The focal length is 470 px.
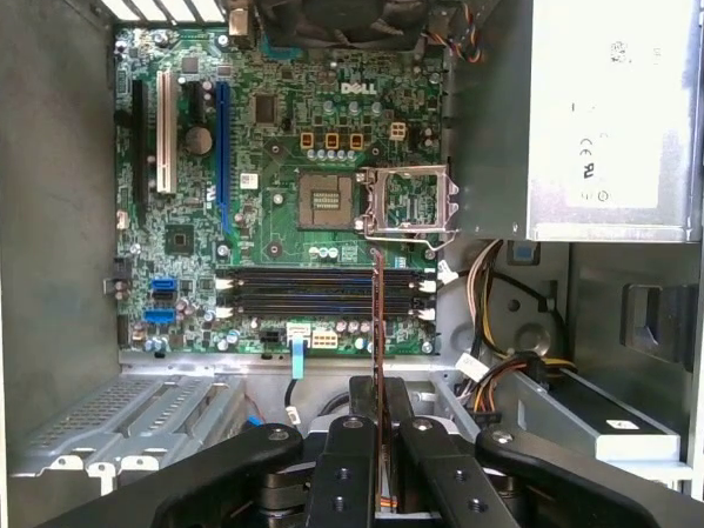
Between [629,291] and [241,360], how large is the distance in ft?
0.90

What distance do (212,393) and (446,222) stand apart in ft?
0.68

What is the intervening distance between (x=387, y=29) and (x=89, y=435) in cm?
28.4

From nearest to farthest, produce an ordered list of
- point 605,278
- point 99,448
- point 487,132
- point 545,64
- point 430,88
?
point 545,64 → point 99,448 → point 487,132 → point 605,278 → point 430,88

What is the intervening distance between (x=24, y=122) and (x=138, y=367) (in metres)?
0.20

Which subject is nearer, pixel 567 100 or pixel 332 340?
pixel 567 100

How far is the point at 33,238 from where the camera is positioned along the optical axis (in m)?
0.26

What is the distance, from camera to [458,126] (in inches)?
13.47

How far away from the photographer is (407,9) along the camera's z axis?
24.6 centimetres

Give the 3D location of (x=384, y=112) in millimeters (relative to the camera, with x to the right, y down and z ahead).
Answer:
(25, -114, 349)

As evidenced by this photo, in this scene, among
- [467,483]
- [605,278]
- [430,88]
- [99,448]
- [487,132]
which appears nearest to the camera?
[467,483]

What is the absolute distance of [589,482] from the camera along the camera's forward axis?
0.09 metres

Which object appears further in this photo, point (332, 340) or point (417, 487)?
point (332, 340)

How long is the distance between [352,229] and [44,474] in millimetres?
237

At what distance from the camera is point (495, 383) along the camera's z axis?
0.35m

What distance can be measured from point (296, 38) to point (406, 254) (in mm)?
168

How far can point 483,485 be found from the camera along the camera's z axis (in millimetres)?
87

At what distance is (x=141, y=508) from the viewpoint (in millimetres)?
81

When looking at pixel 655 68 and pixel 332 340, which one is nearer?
pixel 655 68

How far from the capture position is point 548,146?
21.2 cm

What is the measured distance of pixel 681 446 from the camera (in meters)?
0.22

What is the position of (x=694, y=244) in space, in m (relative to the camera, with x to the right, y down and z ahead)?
(0.161, -0.009, 0.219)

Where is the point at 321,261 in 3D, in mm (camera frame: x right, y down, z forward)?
(-24, -2, 356)
